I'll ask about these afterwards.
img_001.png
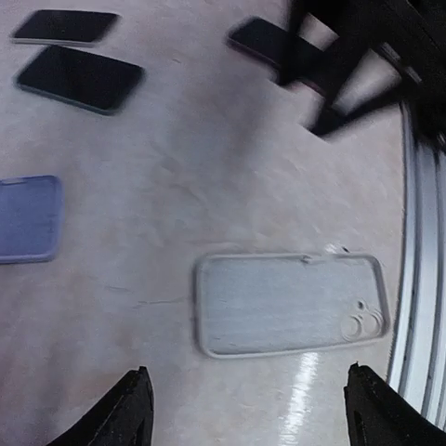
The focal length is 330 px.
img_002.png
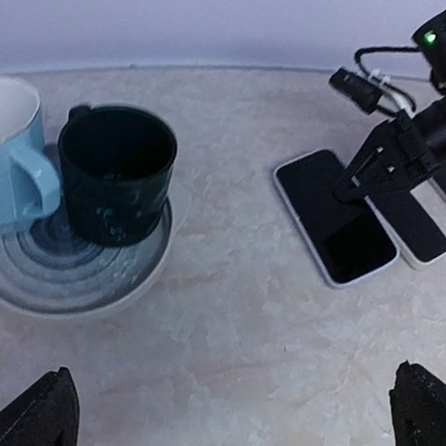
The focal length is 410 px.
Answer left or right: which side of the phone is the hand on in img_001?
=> right
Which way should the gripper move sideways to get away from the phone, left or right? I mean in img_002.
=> left
